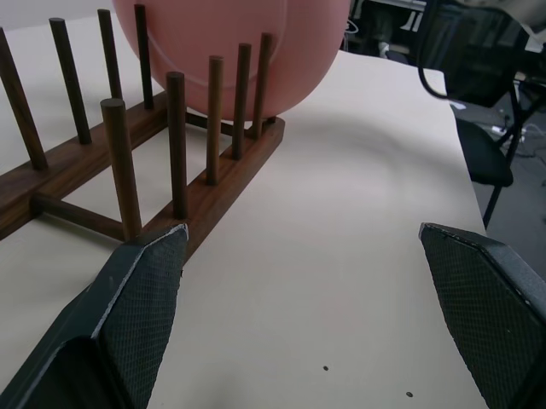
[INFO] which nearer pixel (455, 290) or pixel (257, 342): Pixel (455, 290)
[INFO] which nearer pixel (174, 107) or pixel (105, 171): Pixel (174, 107)
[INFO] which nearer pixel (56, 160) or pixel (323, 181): Pixel (56, 160)
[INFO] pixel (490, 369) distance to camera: 71 mm
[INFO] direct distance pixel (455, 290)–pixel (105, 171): 237 mm
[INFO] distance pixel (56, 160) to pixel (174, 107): 119 mm
